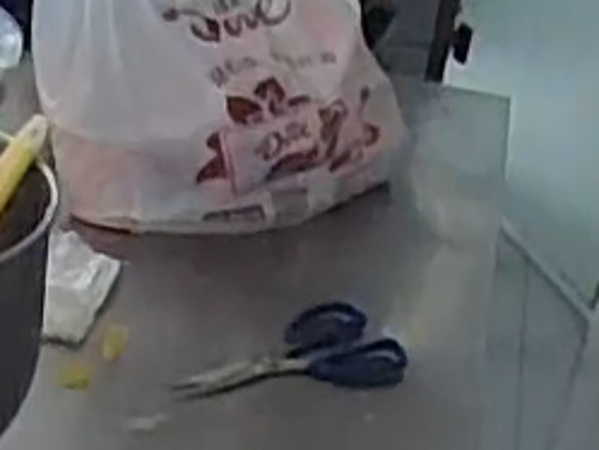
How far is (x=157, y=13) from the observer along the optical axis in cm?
113.2

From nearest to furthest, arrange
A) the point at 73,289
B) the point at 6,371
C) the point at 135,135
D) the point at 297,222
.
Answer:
the point at 6,371 < the point at 73,289 < the point at 135,135 < the point at 297,222

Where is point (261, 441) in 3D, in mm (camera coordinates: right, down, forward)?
(-29, 162, 1028)

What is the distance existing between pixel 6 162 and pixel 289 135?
1.428 feet

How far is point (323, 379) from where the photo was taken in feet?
3.53

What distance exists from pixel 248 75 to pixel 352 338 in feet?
0.80

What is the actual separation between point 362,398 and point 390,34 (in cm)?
187.2

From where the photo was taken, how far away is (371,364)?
3.625 ft

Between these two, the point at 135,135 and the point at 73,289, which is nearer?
the point at 73,289

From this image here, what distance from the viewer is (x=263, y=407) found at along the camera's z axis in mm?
1037

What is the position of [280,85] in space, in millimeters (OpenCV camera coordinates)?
(-17, -122, 1209)

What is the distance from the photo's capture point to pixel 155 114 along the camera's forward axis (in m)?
1.14

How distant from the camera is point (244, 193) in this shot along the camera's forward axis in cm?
122.4

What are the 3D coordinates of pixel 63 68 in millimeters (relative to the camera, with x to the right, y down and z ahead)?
(-193, -128, 1127)

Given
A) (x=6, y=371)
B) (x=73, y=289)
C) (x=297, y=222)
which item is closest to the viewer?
(x=6, y=371)

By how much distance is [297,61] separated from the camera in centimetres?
126.3

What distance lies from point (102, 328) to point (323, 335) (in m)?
0.19

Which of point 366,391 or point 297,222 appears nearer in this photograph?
point 366,391

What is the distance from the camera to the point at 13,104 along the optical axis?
1.19 metres

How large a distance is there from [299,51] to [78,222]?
0.26 meters

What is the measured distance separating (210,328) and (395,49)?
72.53 inches

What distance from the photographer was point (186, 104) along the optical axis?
3.761ft

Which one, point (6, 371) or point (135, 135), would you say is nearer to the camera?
point (6, 371)
